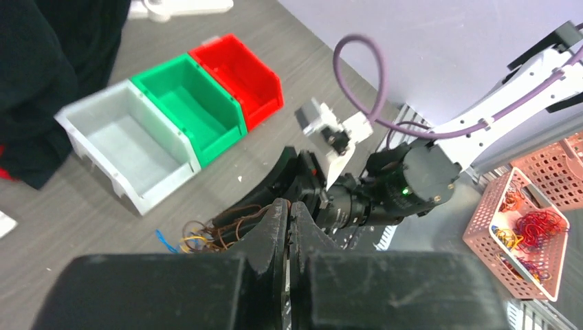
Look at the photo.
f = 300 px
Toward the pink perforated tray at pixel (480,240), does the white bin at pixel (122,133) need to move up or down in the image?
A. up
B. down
B. down
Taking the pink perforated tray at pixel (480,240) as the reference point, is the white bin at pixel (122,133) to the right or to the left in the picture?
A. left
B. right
A. left
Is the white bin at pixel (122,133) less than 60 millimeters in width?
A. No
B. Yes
A. No
